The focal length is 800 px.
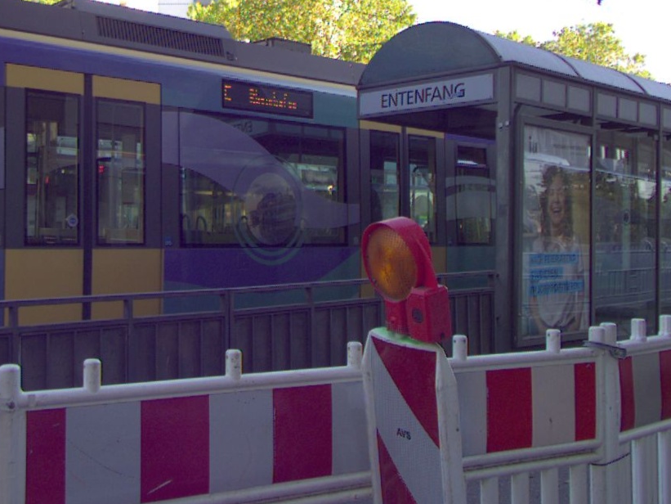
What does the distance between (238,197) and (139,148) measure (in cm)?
121

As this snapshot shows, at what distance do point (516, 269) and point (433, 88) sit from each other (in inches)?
65.6

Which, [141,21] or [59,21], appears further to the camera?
[141,21]

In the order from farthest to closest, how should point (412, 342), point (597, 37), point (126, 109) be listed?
1. point (597, 37)
2. point (126, 109)
3. point (412, 342)

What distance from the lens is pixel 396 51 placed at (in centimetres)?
774

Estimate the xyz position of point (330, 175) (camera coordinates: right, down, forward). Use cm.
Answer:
(-7, -80, 884)

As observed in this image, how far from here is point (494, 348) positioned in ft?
23.4

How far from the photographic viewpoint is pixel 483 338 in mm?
6971

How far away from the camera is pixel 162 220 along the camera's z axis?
702cm

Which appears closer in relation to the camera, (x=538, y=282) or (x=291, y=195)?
(x=538, y=282)

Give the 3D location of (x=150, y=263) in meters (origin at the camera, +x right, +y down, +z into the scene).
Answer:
(-1.65, 0.10, 7.08)

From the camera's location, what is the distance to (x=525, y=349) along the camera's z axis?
743 centimetres

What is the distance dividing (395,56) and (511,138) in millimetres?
1371

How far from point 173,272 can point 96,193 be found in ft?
3.29

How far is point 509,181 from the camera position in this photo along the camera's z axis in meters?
7.13

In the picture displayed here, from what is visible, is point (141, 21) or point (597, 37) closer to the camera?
point (141, 21)

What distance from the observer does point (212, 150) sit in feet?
25.0

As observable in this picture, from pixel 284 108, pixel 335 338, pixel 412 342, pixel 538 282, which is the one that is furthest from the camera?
pixel 284 108

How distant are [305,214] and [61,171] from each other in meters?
2.88

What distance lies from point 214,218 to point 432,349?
242 cm

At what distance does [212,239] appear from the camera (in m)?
7.67

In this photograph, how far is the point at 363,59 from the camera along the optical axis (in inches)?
313

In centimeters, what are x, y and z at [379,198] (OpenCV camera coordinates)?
(47, -58, 938)
